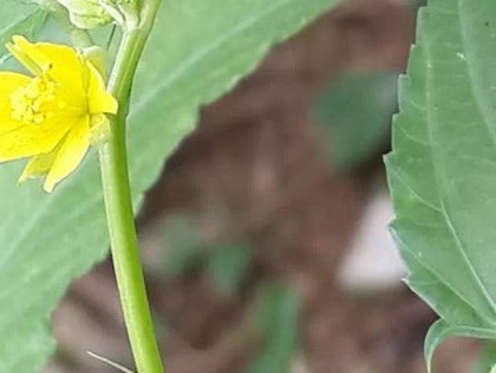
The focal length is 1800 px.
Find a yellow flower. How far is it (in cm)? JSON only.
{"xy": [45, 110], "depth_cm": 13.5}
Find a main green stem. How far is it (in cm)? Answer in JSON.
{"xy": [150, 347], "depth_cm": 14.1}
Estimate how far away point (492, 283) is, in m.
0.15
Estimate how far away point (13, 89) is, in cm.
13.6
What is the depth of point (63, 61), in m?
0.13
